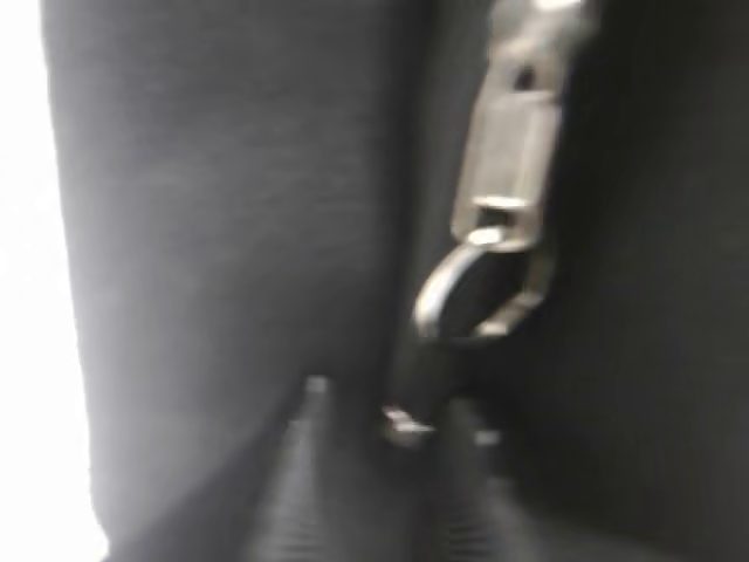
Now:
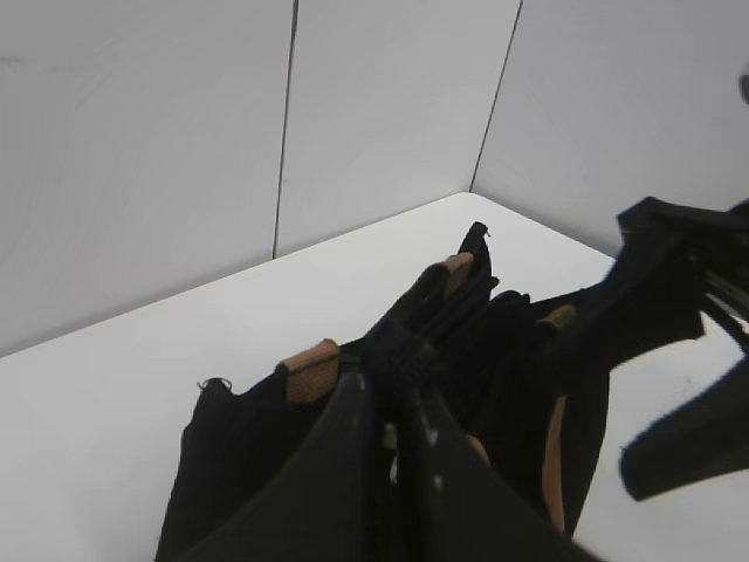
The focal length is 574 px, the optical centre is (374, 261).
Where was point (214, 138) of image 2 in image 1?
out of view
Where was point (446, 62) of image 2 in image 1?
out of view
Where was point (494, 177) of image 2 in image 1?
out of view
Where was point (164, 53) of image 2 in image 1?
out of view
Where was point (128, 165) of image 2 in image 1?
out of view
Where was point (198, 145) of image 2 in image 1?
out of view
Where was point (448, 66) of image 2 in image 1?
out of view
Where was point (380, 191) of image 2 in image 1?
out of view
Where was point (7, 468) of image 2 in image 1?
out of view
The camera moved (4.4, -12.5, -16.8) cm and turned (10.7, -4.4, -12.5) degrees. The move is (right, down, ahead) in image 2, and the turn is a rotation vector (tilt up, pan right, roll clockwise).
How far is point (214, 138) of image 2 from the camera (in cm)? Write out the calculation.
Same point in image 1: out of view, so can't triangulate
Depth ≈ 52.4 cm
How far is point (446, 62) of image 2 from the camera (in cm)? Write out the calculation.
Same point in image 1: out of view, so can't triangulate
Depth ≈ 71.9 cm
